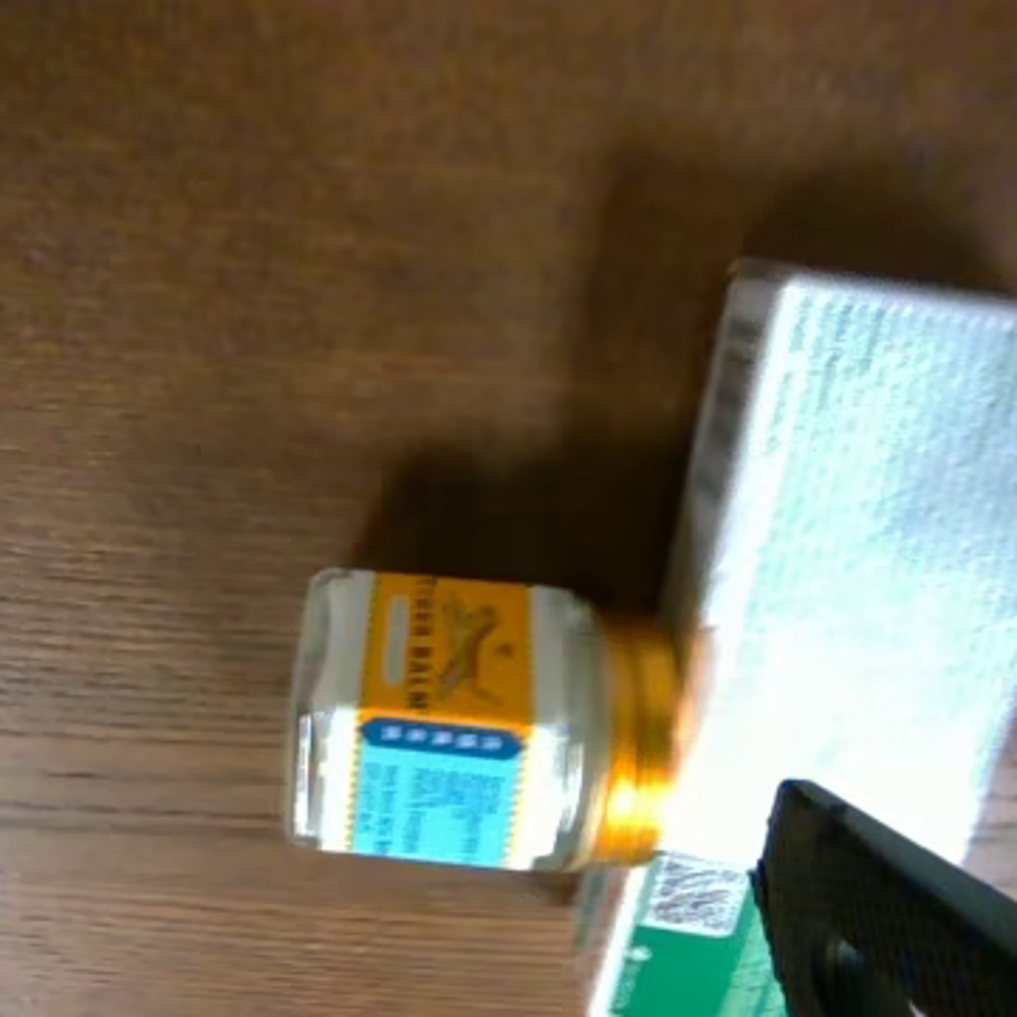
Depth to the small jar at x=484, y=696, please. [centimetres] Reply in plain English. From the lens, the small jar at x=484, y=696 is about 12.7 centimetres away.
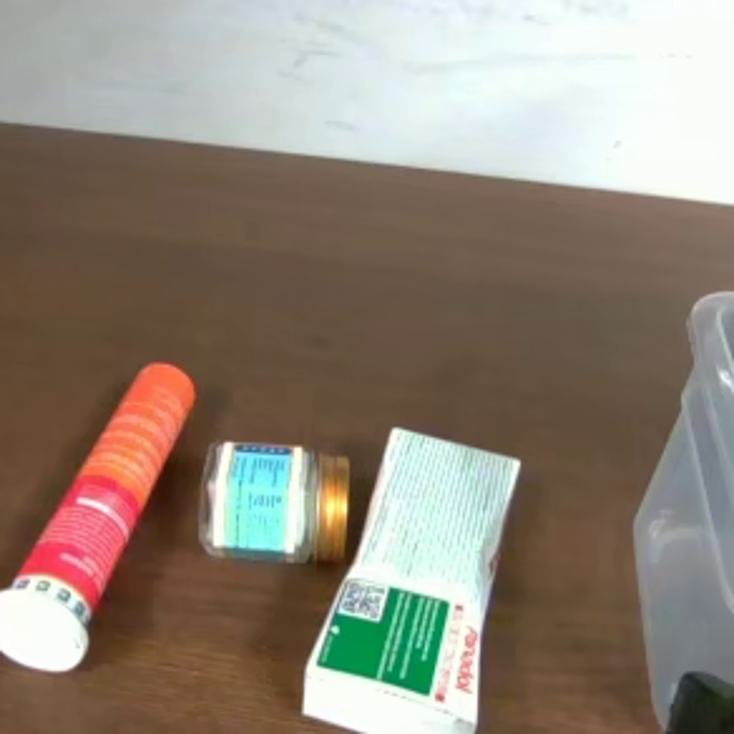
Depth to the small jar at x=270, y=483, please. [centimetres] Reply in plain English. From the lens, the small jar at x=270, y=483 is about 28.4 centimetres away.
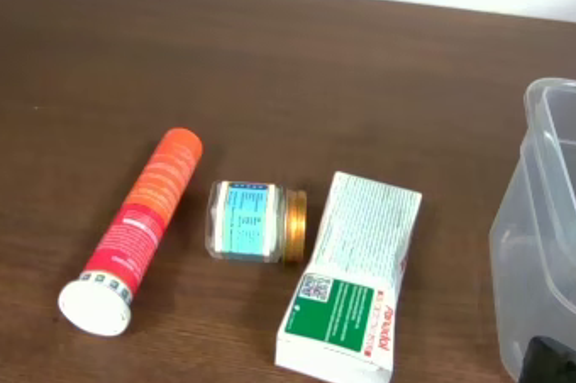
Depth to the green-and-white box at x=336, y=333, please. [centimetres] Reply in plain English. From the lens, the green-and-white box at x=336, y=333 is about 24.2 centimetres away.
